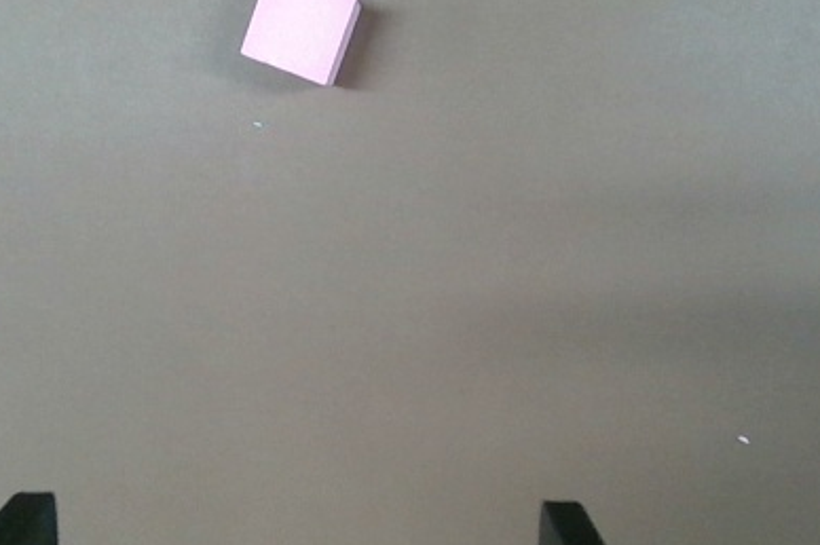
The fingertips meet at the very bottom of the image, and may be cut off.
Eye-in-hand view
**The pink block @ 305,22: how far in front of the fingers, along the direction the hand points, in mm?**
379

